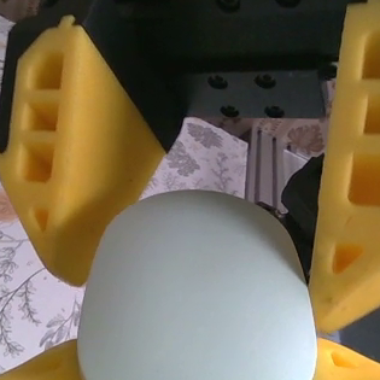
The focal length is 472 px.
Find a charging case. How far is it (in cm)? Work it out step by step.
Position in the image: (195, 328)
Endpoints: (77, 337), (315, 337)
Size in pixels = 315 − 77 = 238 px
Physical size ≈ 3.8 cm
Depth = focal length × physical size ÷ size in pixels = 472 × 3.8 ÷ 238 = 7.5 cm
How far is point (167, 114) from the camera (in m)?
0.162
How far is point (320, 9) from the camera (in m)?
0.119
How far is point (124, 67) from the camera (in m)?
0.136
